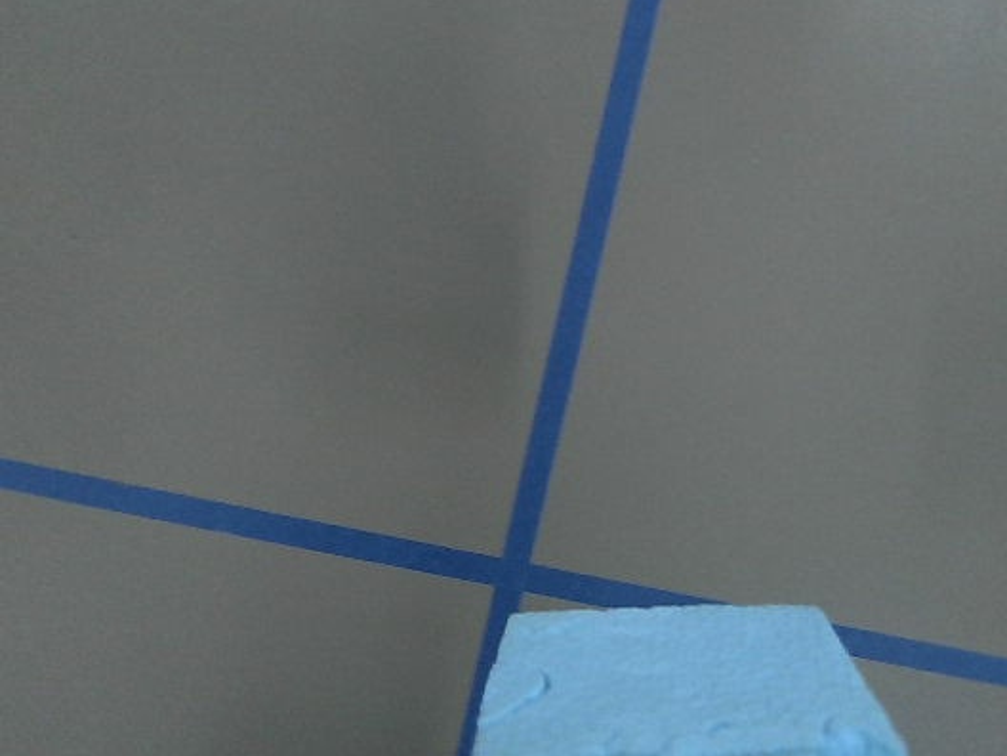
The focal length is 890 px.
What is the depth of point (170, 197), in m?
0.287
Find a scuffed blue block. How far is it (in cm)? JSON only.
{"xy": [710, 711], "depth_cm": 9.3}
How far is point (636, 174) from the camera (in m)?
0.294
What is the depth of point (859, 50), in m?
0.295
